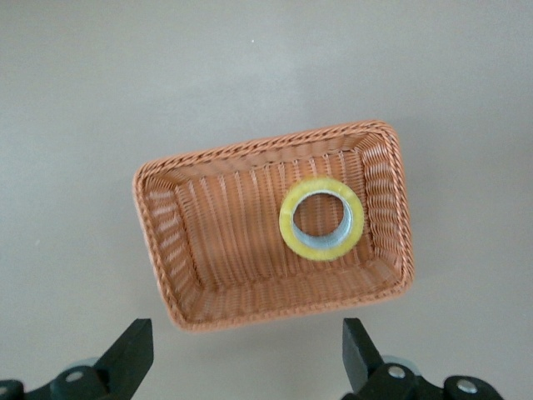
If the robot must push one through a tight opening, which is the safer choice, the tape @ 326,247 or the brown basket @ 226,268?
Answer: The tape.
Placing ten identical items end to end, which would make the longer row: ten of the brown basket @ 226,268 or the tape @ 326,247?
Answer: The brown basket.
